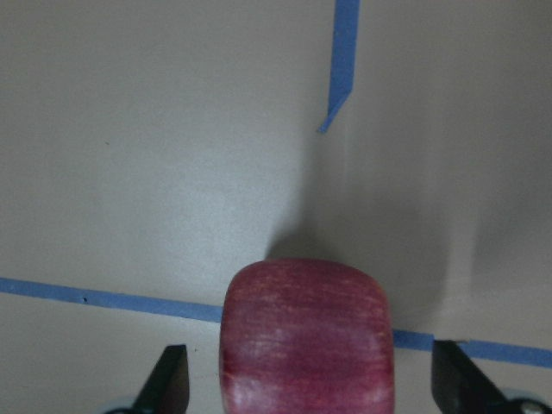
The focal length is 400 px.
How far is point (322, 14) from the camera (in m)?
0.168
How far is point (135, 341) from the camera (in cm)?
23.2
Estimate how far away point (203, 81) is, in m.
0.185
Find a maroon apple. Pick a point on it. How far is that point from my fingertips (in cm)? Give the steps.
Where the fingertips would meet: pixel (307, 351), depth ≈ 16.0 cm
Maroon apple: pixel (307, 340), depth ≈ 13.6 cm
Ahead = object depth - fingertip depth = 13.6 - 16.0 = -2.4 cm
Right of the fingertips ≈ -0.2 cm
Down from the fingertips ≈ -1.3 cm
Distance = √(ahead² + right² + down²) = √((-2.4)² + (-0.2)² + (-1.3)²) = 2.7 cm
